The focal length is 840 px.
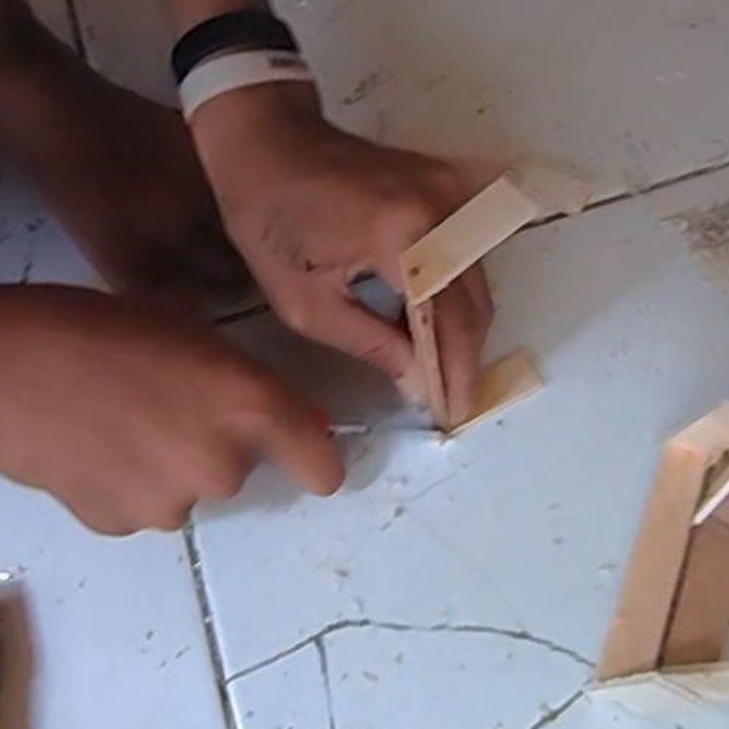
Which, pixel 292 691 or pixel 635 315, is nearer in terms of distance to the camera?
pixel 292 691

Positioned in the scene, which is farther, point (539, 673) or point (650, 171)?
point (650, 171)

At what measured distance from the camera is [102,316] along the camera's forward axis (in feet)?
0.91

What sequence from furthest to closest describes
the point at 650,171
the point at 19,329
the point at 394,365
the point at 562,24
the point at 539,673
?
the point at 562,24, the point at 650,171, the point at 394,365, the point at 539,673, the point at 19,329

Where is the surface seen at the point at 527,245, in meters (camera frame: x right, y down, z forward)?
(0.079, -0.057, 0.401)

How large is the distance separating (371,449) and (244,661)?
96mm

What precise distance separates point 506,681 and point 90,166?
286mm

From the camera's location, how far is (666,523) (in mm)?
316

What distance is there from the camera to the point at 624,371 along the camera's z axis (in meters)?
0.35

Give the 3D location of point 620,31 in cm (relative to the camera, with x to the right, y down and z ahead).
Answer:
(14.9, -19.3, 48.1)

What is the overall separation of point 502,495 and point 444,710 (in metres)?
0.08

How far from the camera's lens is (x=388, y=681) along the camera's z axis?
0.30 metres

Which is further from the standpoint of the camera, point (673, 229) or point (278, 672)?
point (673, 229)

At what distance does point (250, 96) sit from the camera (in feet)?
1.05

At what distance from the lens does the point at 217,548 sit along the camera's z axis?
0.33m

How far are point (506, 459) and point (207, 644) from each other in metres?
0.14

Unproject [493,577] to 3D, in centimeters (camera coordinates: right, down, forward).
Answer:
(4.9, 8.0, 31.5)

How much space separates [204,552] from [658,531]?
6.94 inches

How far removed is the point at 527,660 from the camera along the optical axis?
0.30 m

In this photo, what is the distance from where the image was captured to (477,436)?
1.136 feet

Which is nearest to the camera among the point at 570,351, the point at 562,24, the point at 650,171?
the point at 570,351

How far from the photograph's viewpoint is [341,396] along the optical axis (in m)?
0.38

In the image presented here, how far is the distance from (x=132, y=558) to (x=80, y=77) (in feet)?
0.78
